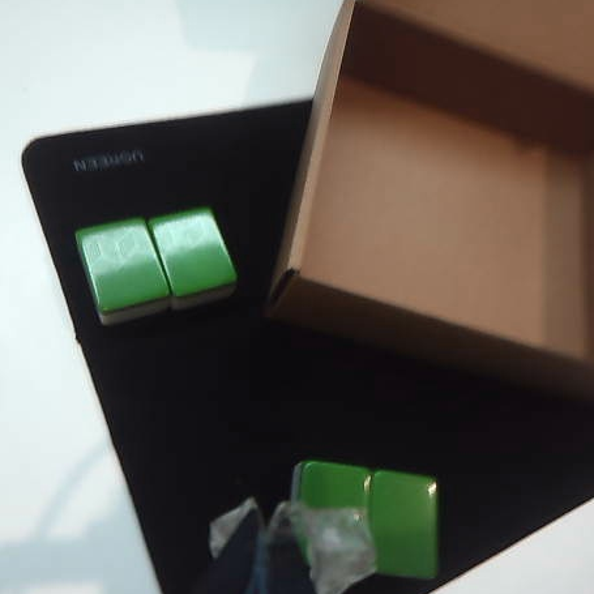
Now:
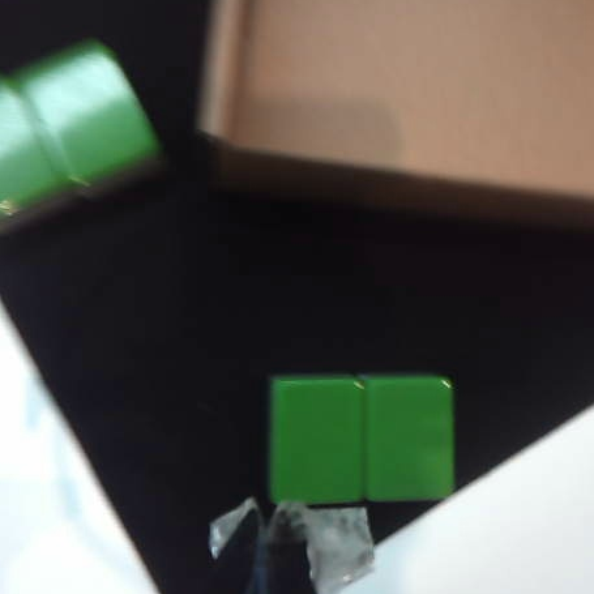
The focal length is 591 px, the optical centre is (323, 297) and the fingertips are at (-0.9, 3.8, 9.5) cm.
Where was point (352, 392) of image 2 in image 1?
[361, 478]
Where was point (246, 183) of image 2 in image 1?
[293, 312]
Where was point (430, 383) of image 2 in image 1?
[422, 479]
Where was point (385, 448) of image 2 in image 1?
[385, 529]
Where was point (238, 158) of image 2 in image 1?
[302, 287]
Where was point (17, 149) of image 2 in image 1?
[140, 266]
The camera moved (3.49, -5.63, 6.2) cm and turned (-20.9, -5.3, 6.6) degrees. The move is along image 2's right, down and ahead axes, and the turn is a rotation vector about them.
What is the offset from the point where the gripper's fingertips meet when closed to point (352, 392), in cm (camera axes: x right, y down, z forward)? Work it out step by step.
Match in image 1: (361, 478)
Lens distortion: small
Without the rotation = (361, 478) rotated by (20.9, 5.3, -6.6) degrees = (422, 250)
Shift in y = 250 - 392 = -142 px
Pixels from centre = 250 - 297 = -47 px
Depth = (focal length · move down - pixels from centre · move ahead) / shift = (591 · (-5.63) - (-47) · 6.2) / (-142) = (-3327.33 - (-291.4)) / (-142) = -3035.93 / (-142) = 21.4 cm
Right of the camera = (x - centre x) · depth / focal length = (352 - 323) · 21.4 / 591 = 1.1 cm
Down from the camera = (y - centre y) · depth / focal length = (392 - 297) · 21.4 / 591 = 3.4 cm
Offset = (right, down, depth) - fingertips = (1.1, 3.4, 21.4) - (-0.9, 3.8, 9.5) = (2.0, -0.4, 11.9) cm
Would closing now pinch that exact spot? no
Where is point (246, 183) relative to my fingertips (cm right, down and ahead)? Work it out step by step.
Match in image 1: (293, 312)
Lens distortion: small
Without the rotation = (293, 312) rotated by (20.9, 5.3, -6.6) degrees = (337, 89)
Shift in y = 89 - 183 = -94 px
Pixels from centre = 89 - 297 = -208 px
Depth = (focal length · move down - pixels from centre · move ahead) / shift = (591 · (-5.63) - (-208) · 6.2) / (-94) = (-3327.33 - (-1289.6)) / (-94) = -2037.73 / (-94) = 21.7 cm
Right of the camera = (x - centre x) · depth / focal length = (246 - 323) · 21.7 / 591 = -2.8 cm
Down from the camera = (y - centre y) · depth / focal length = (183 - 297) · 21.7 / 591 = -4.2 cm
Offset = (right, down, depth) - fingertips = (-2.8, -4.2, 21.7) - (-0.9, 3.8, 9.5) = (-1.9, -8.0, 12.2) cm
Would closing now pinch that exact spot? no
